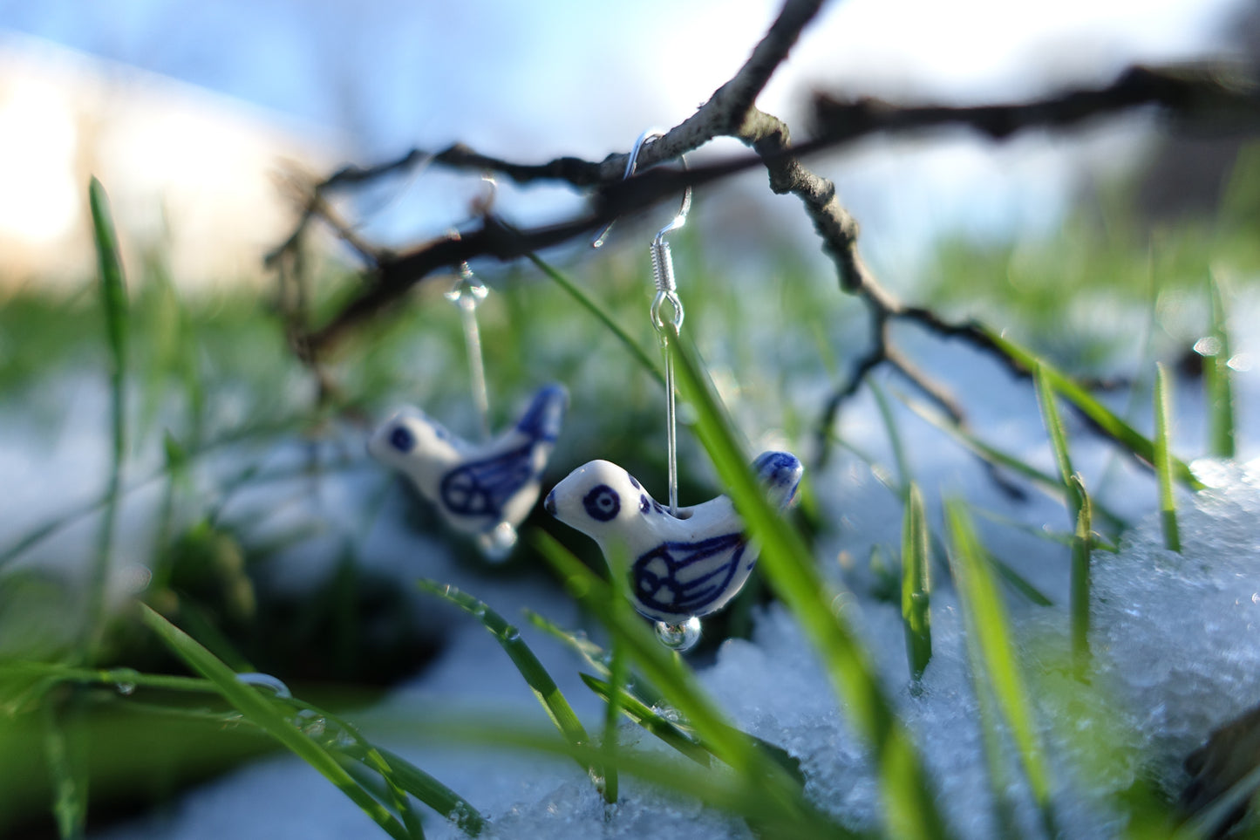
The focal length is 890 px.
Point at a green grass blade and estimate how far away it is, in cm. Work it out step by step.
Pixel: (118, 405)
Edge pixels: (91, 659), (98, 181)
Size in the image = √((98 − 91)² + (659 − 181)²) = 478 px
Actual size ≈ 5.1 cm
Distance from the camera = focal length × actual size / size in the image = 890 × 5.1 / 478 = 9.5 cm
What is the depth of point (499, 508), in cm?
11.3
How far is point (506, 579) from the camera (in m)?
0.129
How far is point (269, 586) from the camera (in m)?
0.125
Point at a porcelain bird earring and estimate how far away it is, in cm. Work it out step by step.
Pixel: (658, 532)
Edge pixels: (647, 132), (681, 650)
Size in the image = √((681 − 647)² + (650 − 132)²) = 519 px
Actual size ≈ 4.8 cm
Distance from the camera = focal length × actual size / size in the image = 890 × 4.8 / 519 = 8.2 cm
